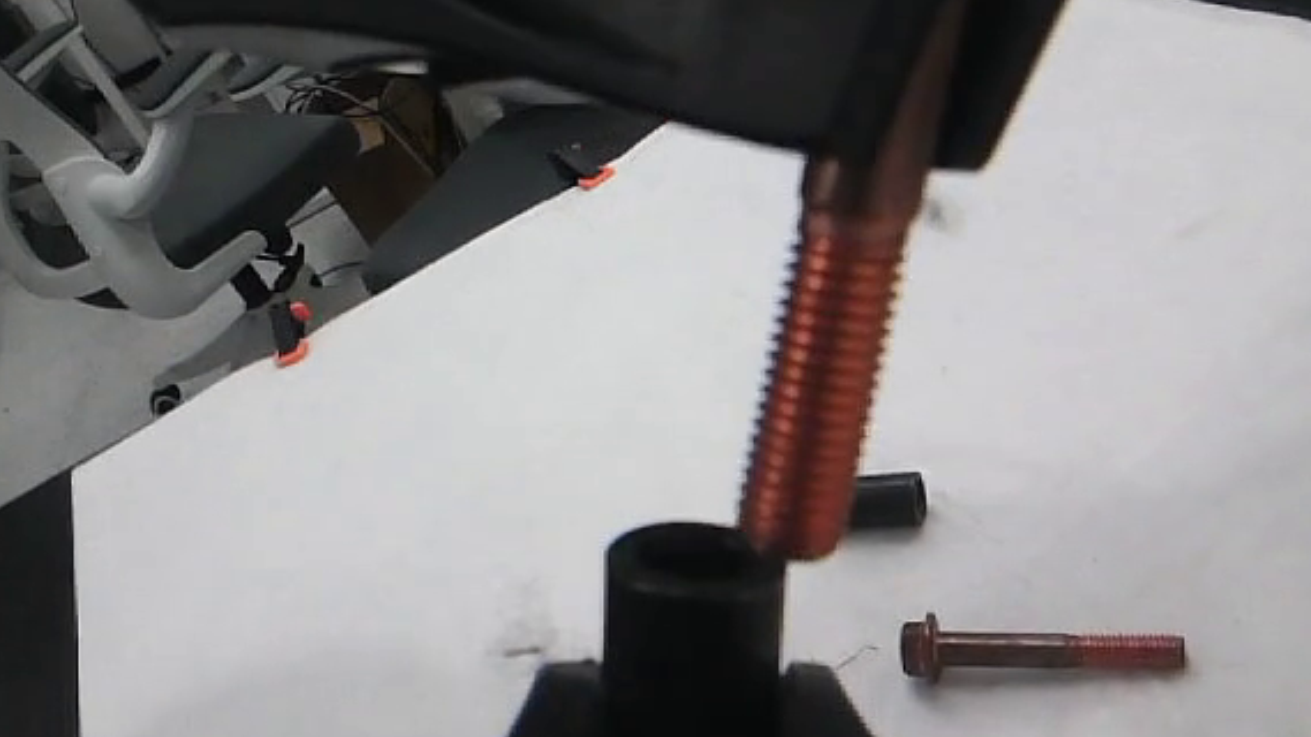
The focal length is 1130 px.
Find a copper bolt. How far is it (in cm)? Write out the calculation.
Pixel: (931, 650)
Opposite edges: (903, 645), (1171, 670)
Span in pixels = √((1171 − 903)² + (670 − 645)²) = 269 px
Real span ≈ 6.9 cm
Depth = focal length × real span / span in pixels = 1130 × 6.9 / 269 = 29.0 cm
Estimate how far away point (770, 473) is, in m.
0.091
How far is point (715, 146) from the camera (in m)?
0.618
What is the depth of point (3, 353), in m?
2.371
